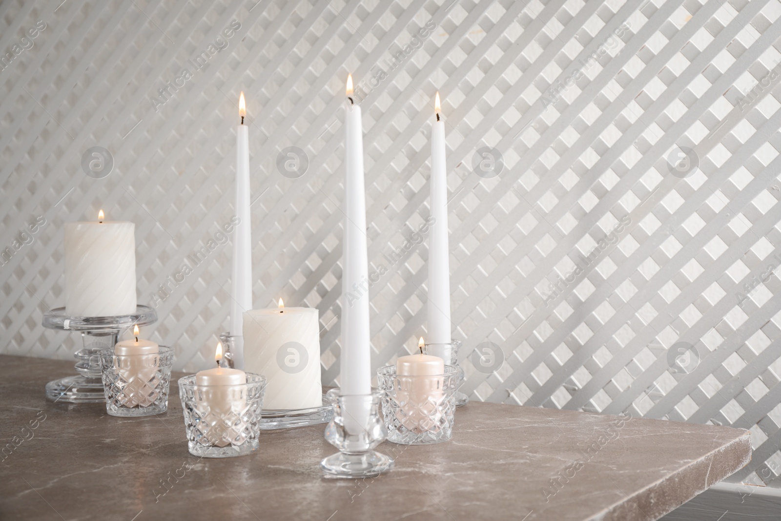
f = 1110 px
How big is the white taper candle seen at (x=354, y=261) along its longest side (m)?
Somewhere around 0.25 m.
Do you know how wide the clear glass candle holder seen at (x=355, y=437) is (m)?
The clear glass candle holder seen at (x=355, y=437): about 0.07 m.
